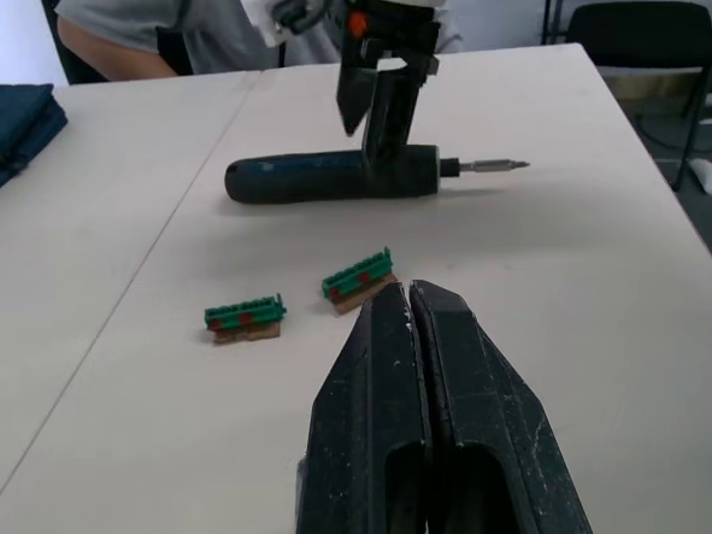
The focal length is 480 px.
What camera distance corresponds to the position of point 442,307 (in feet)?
0.25

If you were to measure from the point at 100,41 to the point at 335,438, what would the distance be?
925 mm

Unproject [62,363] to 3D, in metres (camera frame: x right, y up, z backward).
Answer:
(-0.174, -0.057, -0.281)

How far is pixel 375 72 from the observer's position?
0.888 ft

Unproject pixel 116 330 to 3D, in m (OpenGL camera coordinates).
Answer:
(-0.149, -0.039, -0.296)

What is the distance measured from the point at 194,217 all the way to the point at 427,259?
19.2cm

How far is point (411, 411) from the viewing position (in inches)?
2.41

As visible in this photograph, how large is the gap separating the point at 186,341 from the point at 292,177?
0.478 ft

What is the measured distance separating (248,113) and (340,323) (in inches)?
12.83

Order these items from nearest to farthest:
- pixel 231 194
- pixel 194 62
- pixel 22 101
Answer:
1. pixel 231 194
2. pixel 22 101
3. pixel 194 62

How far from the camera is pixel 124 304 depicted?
313 mm

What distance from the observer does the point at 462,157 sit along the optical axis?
38.7 cm

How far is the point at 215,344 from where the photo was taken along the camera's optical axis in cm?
27.7

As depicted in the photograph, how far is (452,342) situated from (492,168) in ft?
1.03

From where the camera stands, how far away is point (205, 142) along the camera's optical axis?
474 mm

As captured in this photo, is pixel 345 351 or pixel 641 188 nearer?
pixel 345 351

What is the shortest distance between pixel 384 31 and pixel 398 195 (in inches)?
4.89

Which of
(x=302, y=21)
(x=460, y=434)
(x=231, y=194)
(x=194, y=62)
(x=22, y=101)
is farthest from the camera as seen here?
(x=194, y=62)

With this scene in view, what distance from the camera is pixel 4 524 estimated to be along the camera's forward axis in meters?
0.21

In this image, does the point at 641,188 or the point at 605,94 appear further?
the point at 605,94

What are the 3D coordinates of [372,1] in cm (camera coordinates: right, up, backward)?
(0.9, 13.8, -24.3)

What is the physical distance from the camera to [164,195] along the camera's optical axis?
16.12 inches

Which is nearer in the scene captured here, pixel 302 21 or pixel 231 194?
pixel 302 21
